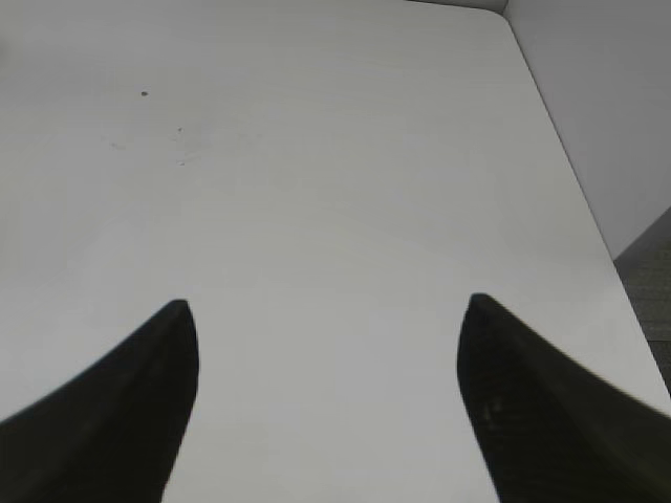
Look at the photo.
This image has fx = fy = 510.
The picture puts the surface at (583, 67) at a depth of 480 mm.
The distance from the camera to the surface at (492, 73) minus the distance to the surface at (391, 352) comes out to 207 mm.
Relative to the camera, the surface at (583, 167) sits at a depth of 472 mm.
